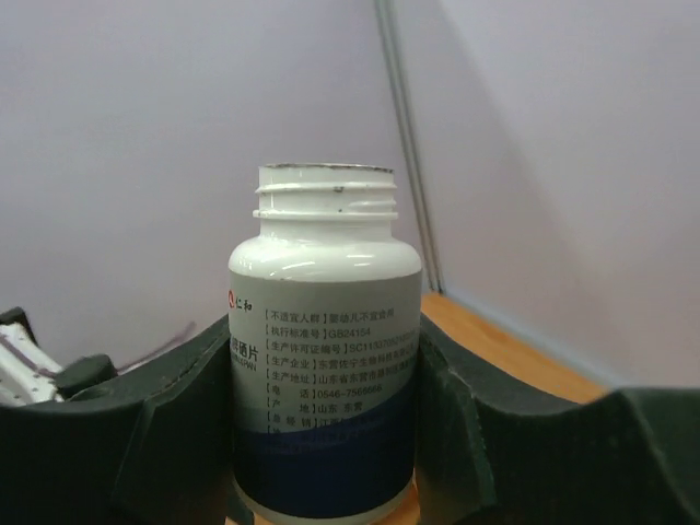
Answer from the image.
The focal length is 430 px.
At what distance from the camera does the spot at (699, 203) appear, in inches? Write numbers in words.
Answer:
Twenty inches
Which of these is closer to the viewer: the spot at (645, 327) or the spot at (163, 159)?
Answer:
The spot at (645, 327)
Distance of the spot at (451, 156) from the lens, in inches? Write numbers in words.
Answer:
Thirty-six inches
